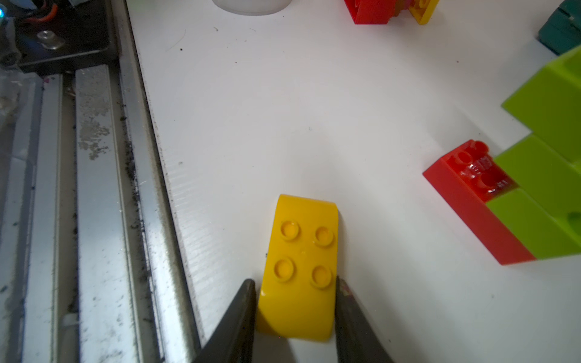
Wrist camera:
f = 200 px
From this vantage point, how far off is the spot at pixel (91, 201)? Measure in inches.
4.5 in.

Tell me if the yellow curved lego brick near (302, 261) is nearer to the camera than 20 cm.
Yes.

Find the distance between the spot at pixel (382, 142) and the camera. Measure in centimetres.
15.2 cm.

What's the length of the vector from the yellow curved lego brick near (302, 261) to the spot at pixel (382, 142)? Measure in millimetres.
105 mm.

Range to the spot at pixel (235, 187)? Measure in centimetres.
12.6 cm.

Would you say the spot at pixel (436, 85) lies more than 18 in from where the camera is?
No.

